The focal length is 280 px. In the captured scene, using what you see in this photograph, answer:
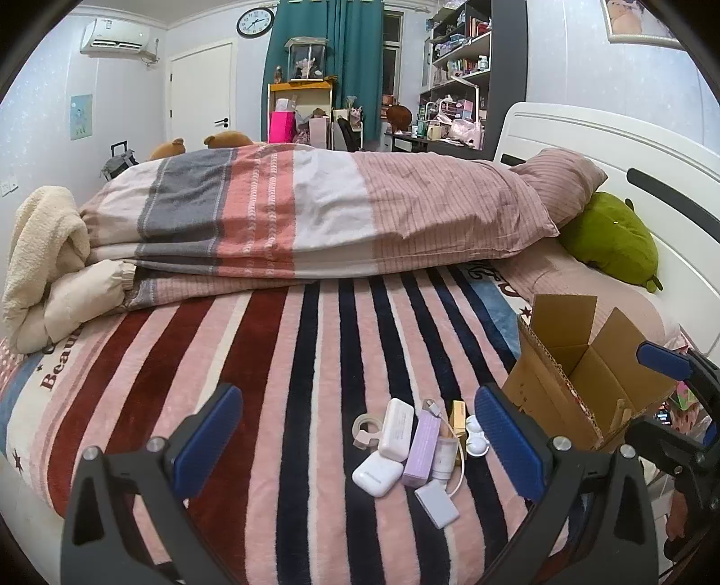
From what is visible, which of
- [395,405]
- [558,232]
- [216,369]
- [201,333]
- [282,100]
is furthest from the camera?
[282,100]

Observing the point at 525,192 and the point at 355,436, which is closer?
the point at 355,436

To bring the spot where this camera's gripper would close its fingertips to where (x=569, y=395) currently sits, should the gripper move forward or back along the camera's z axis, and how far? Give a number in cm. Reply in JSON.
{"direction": "forward", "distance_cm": 3.3}

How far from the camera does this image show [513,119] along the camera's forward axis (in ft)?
3.418

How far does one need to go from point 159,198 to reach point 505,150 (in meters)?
1.533

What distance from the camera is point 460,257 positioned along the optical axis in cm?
56.7

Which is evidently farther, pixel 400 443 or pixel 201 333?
pixel 201 333

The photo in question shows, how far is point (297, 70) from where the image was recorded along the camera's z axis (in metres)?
1.888

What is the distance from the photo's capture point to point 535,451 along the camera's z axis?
6.2 cm

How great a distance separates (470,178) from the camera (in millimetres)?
558

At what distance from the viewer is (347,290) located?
567 mm

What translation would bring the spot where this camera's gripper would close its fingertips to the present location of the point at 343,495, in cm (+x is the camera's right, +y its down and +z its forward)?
(-1.6, 16.7, 11.0)

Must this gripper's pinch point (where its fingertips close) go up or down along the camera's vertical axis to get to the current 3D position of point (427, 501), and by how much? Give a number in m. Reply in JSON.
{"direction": "down", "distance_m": 0.167}

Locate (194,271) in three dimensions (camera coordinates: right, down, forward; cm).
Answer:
(-32.7, -6.6, 47.8)

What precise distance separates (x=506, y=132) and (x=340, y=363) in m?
1.500

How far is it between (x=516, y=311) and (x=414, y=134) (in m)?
1.753

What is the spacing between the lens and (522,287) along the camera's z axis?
1.845 feet

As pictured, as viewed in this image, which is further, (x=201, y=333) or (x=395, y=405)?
(x=201, y=333)

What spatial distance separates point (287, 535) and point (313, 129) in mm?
2680

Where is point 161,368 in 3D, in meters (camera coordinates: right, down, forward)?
(-0.308, 0.101, 0.344)

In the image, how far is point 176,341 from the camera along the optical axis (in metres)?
0.395

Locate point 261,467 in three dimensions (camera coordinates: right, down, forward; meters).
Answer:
(-0.108, 0.182, 0.256)

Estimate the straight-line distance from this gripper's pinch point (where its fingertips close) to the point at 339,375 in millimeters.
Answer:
261

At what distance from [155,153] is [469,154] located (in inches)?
56.98

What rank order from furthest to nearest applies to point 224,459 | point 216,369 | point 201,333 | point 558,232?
1. point 558,232
2. point 201,333
3. point 216,369
4. point 224,459

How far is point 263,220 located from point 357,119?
91.59 inches

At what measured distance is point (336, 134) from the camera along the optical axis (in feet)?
5.728
